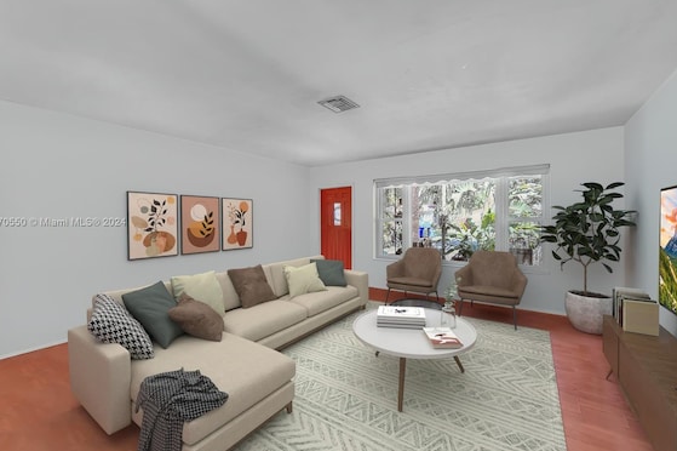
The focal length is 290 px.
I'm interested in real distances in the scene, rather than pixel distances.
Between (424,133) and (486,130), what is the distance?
2.58ft

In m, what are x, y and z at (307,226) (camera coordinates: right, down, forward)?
(-0.65, 0.01, 6.38)

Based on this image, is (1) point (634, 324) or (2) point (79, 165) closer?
(1) point (634, 324)

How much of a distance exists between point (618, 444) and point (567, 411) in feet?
0.99

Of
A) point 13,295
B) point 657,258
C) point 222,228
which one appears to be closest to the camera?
point 657,258

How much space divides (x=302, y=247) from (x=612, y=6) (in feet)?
18.2

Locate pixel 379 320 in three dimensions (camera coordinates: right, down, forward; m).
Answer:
(0.38, 0.85, 2.57)

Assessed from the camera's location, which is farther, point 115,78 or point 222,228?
point 222,228

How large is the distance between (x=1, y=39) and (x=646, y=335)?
4.83 m

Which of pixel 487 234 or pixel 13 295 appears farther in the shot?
pixel 487 234

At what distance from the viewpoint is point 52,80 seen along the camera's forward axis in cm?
256

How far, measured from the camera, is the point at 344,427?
1886 mm

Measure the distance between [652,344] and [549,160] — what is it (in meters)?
2.76

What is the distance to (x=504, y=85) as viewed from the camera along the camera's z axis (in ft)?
7.88

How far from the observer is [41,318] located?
3.24 meters

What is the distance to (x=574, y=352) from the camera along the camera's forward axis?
9.00 feet

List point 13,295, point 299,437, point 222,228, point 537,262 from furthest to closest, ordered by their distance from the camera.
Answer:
point 222,228 > point 537,262 > point 13,295 > point 299,437

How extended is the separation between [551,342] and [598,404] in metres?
1.07

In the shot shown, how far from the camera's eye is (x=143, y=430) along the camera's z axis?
1627 mm

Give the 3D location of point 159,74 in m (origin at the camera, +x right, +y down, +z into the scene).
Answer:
(-1.41, -1.20, 2.39)

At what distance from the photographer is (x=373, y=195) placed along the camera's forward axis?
5477 mm

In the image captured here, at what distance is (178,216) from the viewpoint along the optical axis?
423 centimetres

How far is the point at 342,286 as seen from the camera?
13.0ft
